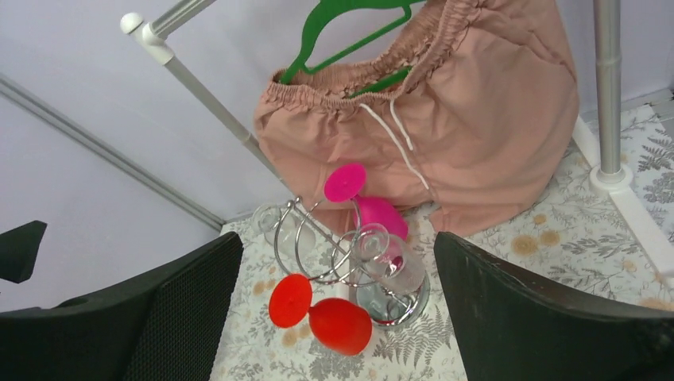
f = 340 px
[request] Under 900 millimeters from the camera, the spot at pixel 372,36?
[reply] Yes
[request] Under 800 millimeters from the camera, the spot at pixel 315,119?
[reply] Yes
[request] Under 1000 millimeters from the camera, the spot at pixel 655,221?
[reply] Yes
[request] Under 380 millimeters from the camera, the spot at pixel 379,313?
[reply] No
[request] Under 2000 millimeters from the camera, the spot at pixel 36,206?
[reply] Yes
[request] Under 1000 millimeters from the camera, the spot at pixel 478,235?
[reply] Yes
